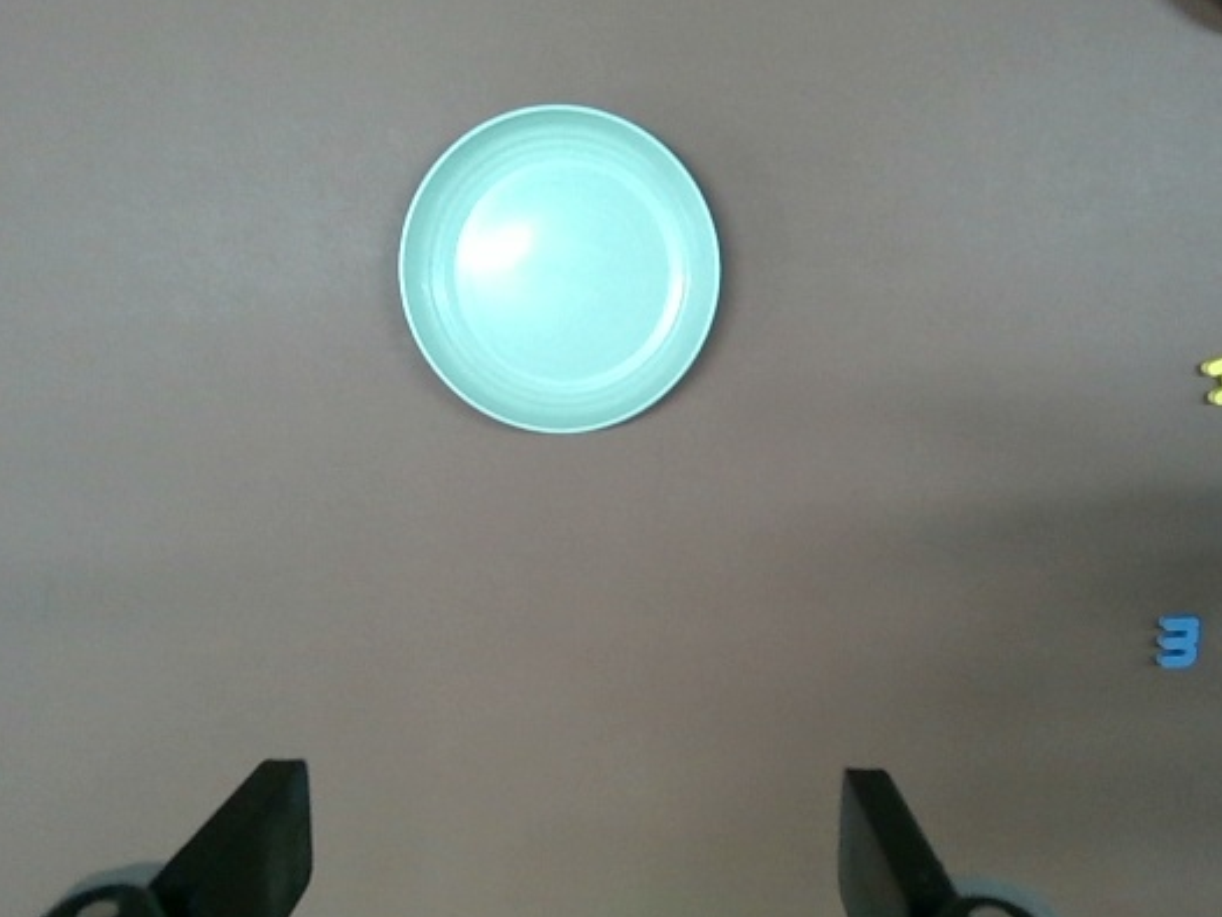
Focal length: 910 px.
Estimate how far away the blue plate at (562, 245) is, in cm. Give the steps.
Physical span: about 20.0 cm
Edge pixels: (559, 105), (559, 431)
Span in the image = 431 - 105 = 326 px
Depth = focal length * physical span / span in the image = 910 * 20.0 / 326 = 55.8 cm
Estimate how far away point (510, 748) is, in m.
0.651
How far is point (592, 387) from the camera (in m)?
0.589
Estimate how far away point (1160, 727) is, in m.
0.646
